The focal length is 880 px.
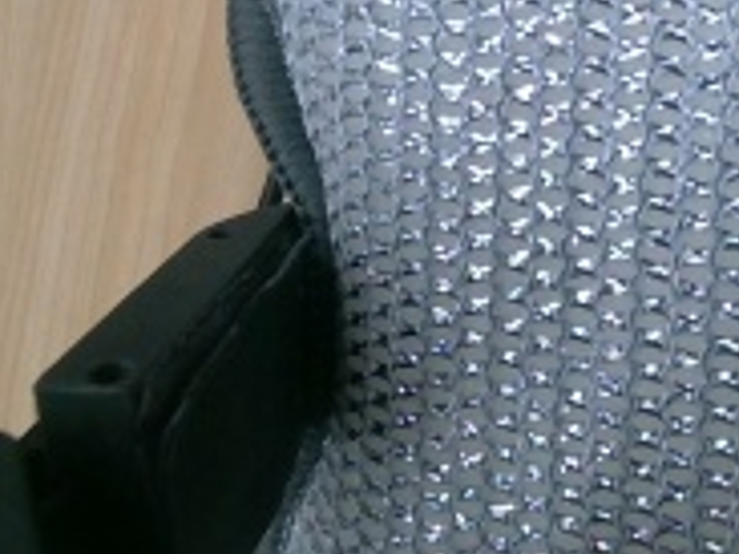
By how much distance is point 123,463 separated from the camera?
0.069 metres

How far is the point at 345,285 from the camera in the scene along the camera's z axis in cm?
8.8

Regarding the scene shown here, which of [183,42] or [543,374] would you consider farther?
[183,42]

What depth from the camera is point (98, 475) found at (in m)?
0.070

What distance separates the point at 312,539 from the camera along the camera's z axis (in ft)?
0.302

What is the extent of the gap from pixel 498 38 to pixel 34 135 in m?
0.324

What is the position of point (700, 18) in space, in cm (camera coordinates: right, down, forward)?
(2.8, -2.2, 7.1)

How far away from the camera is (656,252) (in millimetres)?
75

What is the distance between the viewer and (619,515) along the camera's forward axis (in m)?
0.080

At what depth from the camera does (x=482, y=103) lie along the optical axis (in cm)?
7.8

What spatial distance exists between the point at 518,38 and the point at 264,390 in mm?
39

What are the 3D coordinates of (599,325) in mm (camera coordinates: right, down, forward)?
(21, 5, 78)

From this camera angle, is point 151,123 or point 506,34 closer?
point 506,34

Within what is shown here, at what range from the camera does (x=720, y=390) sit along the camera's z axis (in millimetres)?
75

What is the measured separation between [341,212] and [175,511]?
30 millimetres

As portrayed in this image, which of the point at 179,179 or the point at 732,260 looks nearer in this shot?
the point at 732,260

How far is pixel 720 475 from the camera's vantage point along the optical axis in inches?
3.03

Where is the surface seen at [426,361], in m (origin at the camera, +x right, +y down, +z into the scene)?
(0.006, 0.008, 0.085)

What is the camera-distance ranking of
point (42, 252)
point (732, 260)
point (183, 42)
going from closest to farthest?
point (732, 260), point (183, 42), point (42, 252)

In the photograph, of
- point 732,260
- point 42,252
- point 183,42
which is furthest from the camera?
point 42,252

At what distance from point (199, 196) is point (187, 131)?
23 millimetres
